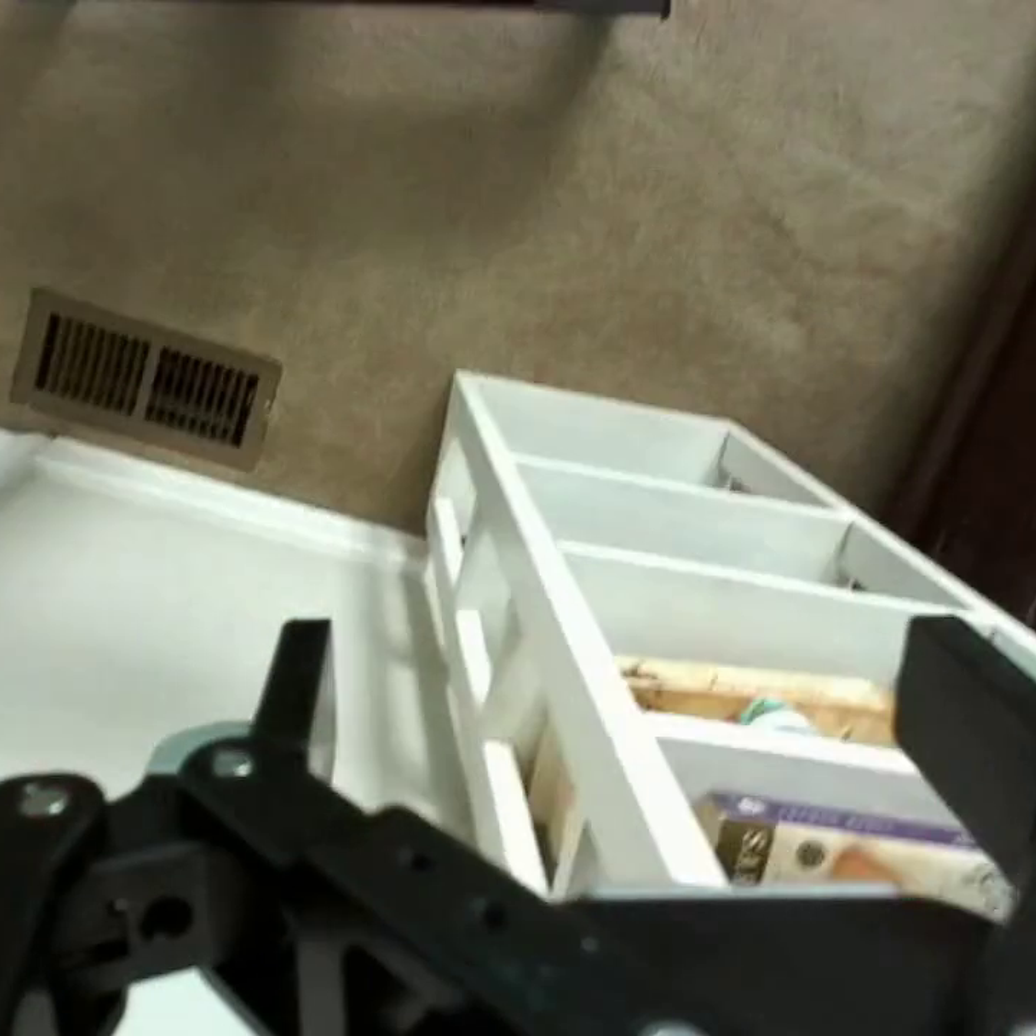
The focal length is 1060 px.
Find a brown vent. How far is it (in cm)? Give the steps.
Position in the image: (114, 371)
Edge pixels: (23, 345), (264, 418)
Span in the image = √((264 - 23)² + (418 - 345)²) = 252 px
Physical span ≈ 26.9 cm
Distance from the camera = focal length · physical span / span in the image = 1060 · 26.9 / 252 = 113.2 cm
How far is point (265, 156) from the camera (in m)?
1.106
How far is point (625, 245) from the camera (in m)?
1.156
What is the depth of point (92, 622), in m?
0.832
